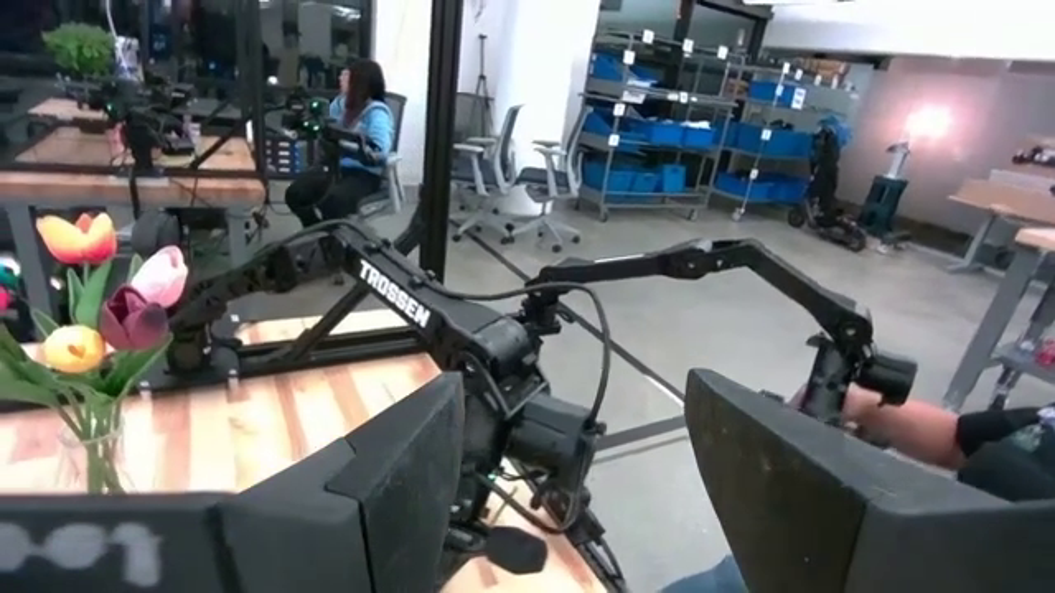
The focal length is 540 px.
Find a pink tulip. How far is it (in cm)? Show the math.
Position in the image: (159, 280)
Edges: (148, 261), (180, 293)
Apparent size = √((180 - 148)² + (293 - 261)²) = 45 px
True size ≈ 3.1 cm
Distance from the camera = focal length · true size / apparent size = 540 · 3.1 / 45 = 37.2 cm
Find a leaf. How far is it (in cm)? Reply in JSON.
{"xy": [86, 298], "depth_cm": 45.9}
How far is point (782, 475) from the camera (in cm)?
7.3
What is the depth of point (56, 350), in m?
0.330
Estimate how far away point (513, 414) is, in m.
0.467
